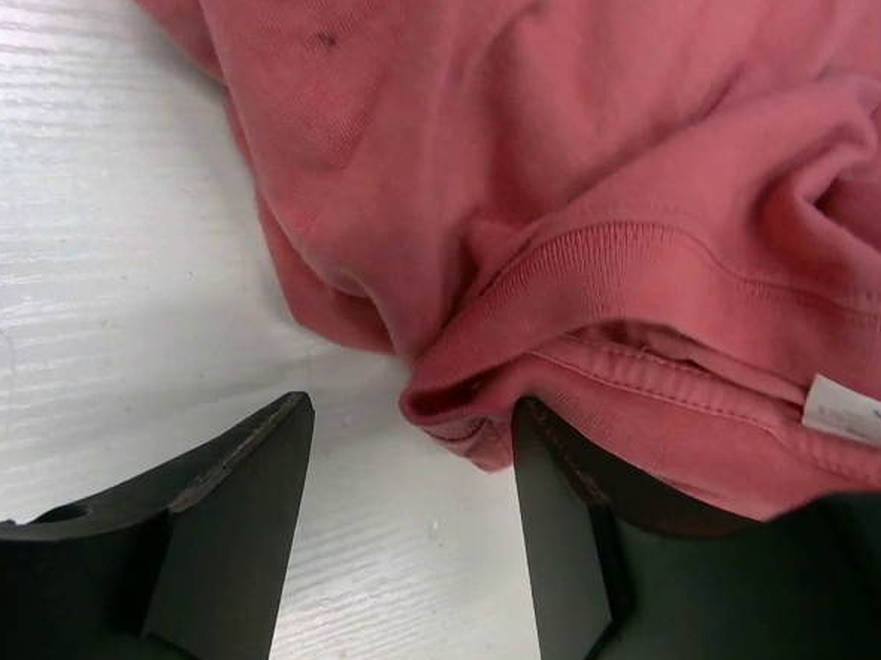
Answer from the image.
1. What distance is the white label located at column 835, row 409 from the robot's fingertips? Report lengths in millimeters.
98mm
